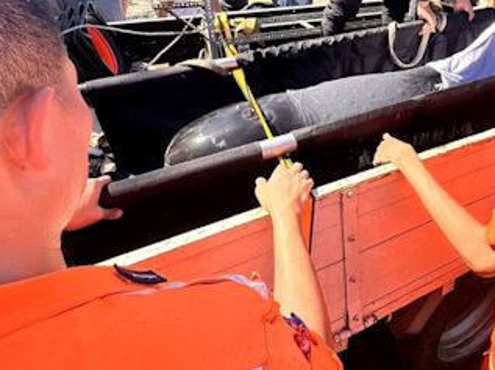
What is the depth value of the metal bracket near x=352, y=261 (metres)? About 1.35 metres
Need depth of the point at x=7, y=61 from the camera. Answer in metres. About 0.63 metres
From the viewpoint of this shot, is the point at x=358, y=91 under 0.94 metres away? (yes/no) No
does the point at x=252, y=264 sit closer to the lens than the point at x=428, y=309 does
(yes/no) Yes
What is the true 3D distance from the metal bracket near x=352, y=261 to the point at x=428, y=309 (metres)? About 0.53 metres
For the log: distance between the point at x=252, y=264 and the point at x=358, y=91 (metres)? About 0.92 metres
